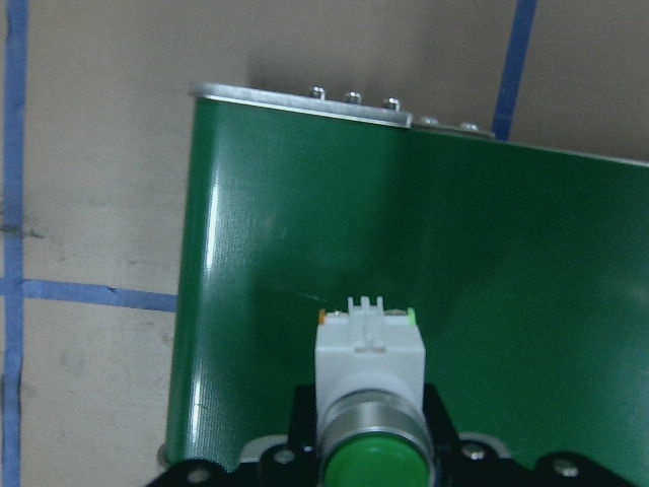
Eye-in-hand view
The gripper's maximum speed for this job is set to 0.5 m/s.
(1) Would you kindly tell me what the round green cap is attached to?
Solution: A silver metal collar on a white housing
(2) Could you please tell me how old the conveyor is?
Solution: I'm sorry, but the photo can't show how old the conveyor is.
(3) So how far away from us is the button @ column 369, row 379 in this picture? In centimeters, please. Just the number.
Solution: 12.5
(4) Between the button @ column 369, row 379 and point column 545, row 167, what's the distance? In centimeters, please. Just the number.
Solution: 11.3
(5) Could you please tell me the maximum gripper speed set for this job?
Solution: The maximum gripper speed is set to 0.5 m/s.
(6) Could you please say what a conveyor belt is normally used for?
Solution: Moving items along
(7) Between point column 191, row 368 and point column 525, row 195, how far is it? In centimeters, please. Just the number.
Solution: 15.0
